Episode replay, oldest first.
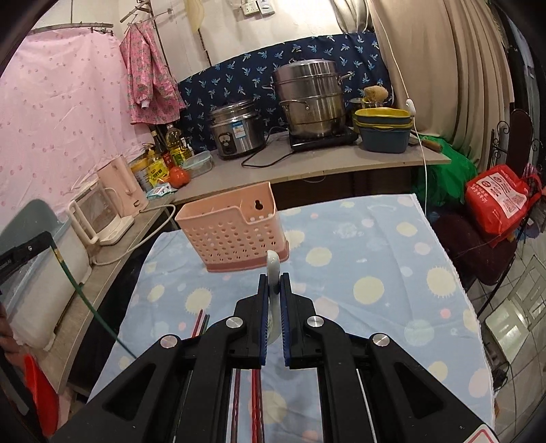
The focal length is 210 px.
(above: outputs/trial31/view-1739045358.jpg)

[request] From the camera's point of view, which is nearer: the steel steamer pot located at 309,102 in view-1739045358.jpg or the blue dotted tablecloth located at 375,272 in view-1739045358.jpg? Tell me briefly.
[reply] The blue dotted tablecloth is nearer the lens.
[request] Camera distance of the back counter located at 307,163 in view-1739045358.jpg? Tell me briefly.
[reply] Depth: 706 millimetres.
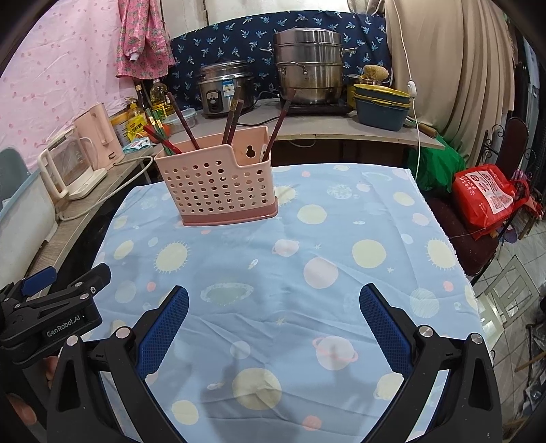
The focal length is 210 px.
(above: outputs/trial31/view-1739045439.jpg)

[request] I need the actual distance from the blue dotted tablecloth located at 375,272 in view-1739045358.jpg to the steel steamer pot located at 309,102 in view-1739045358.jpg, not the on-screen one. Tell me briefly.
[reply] It comes to 647 millimetres.
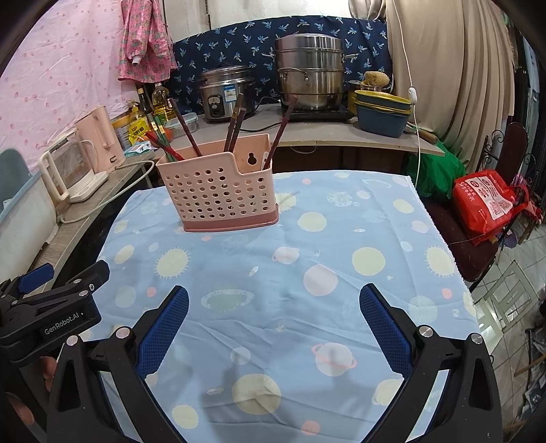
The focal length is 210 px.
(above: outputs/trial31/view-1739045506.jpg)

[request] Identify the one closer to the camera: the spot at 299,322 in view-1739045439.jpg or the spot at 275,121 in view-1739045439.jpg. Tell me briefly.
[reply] The spot at 299,322 in view-1739045439.jpg is closest.
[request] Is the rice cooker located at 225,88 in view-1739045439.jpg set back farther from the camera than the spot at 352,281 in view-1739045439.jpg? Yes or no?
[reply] Yes.
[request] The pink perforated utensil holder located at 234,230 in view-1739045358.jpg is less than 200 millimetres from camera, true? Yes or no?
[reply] No.
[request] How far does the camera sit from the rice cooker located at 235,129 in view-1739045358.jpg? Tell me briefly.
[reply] That's 856 millimetres.
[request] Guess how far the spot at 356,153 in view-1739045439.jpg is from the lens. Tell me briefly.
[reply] Approximately 732 millimetres.
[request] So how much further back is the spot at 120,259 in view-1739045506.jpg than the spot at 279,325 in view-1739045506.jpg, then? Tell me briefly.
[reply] The spot at 120,259 in view-1739045506.jpg sits 106 millimetres further back.
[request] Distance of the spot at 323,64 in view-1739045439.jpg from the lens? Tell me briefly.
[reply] 575 millimetres from the camera.
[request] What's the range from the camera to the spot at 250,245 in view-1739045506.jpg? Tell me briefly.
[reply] 339 millimetres or so.
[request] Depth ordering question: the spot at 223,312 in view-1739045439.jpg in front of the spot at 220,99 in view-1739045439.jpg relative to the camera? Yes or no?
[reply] Yes.
